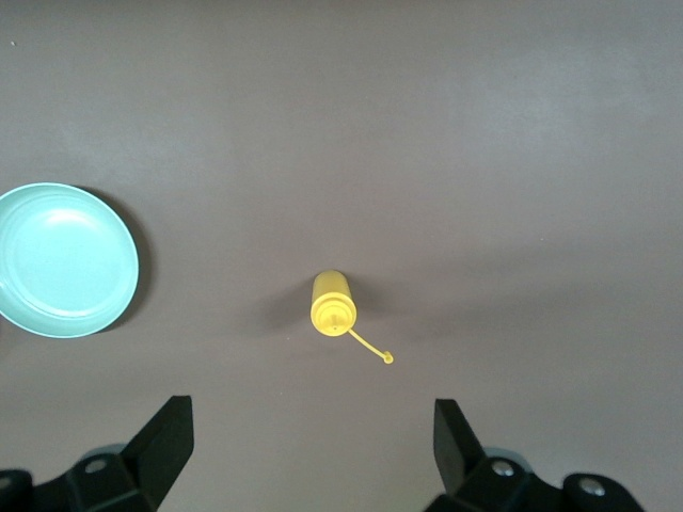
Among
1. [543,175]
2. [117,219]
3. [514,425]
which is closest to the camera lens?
[117,219]

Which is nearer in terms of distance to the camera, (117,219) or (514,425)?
(117,219)

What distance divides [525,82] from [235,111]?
380 mm

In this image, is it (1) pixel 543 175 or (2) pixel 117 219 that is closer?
(2) pixel 117 219

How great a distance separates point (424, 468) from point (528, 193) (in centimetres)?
43.5

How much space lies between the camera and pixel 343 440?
0.608 m

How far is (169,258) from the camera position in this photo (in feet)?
1.794

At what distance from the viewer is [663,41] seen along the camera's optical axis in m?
0.542

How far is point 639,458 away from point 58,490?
31.83 inches

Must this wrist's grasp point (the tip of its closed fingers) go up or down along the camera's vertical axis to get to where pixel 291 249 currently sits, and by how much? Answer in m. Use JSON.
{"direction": "up", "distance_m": 0.071}

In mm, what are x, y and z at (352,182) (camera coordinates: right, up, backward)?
(11, 98, -544)

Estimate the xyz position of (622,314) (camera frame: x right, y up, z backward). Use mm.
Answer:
(410, -83, -603)

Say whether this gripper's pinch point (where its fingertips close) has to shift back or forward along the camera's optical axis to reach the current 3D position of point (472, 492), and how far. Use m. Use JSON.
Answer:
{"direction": "back", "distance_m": 0.069}

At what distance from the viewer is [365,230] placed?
0.556 meters

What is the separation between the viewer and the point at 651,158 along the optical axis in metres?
0.567

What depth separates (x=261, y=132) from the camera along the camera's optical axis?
52.7 cm

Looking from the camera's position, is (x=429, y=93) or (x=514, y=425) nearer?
(x=429, y=93)

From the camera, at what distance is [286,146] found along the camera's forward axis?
532 millimetres

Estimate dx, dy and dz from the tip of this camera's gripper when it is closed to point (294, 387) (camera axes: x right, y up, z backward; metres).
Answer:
(-0.061, -0.126, -0.425)

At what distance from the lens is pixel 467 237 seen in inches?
22.32

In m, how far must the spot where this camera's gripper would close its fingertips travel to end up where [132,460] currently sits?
0.070

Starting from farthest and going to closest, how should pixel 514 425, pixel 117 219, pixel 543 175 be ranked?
1. pixel 514 425
2. pixel 543 175
3. pixel 117 219

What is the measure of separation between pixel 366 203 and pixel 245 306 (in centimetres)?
21.6

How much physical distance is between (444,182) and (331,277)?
19.9cm

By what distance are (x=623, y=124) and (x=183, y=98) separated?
1.918 feet

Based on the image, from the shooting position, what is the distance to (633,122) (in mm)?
557

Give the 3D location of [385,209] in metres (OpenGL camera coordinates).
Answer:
(0.056, 0.064, -0.553)
